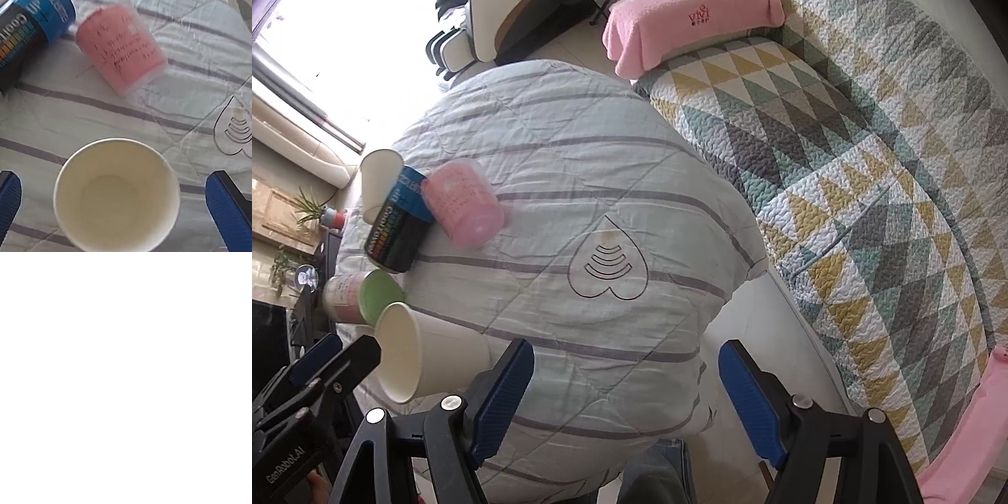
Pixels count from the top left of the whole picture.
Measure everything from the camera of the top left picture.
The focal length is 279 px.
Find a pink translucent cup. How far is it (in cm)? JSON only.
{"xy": [119, 48], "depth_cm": 23.1}
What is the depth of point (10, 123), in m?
0.247
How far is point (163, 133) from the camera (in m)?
0.262
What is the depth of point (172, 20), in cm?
31.8
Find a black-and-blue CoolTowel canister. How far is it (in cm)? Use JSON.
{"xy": [18, 34], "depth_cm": 22.2}
